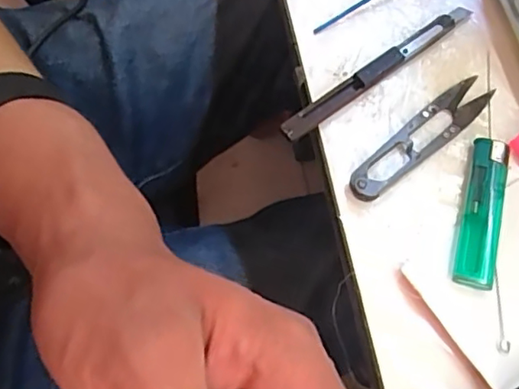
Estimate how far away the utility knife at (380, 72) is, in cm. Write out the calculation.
Edge pixels: (285, 137), (465, 8)
Real size across the line of sight: about 12.9 cm
Size in pixels = sqrt((465 - 285)^2 + (137 - 8)^2) = 221 px
Focal length: about 580 px
Depth = focal length * real size / size in pixels = 580 * 12.9 / 221 = 33.9 cm
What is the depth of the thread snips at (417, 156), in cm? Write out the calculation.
Edge pixels: (361, 201), (493, 89)
Real size across the line of sight: about 9.5 cm
Size in pixels = sqrt((493 - 361)^2 + (201 - 89)^2) = 173 px
Depth = focal length * real size / size in pixels = 580 * 9.5 / 173 = 31.8 cm
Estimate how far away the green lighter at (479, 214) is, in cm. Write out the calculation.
Edge pixels: (490, 138), (471, 287)
Real size across the line of sight: about 7.7 cm
Size in pixels = sqrt((490 - 471)^2 + (287 - 138)^2) = 150 px
Depth = focal length * real size / size in pixels = 580 * 7.7 / 150 = 29.8 cm
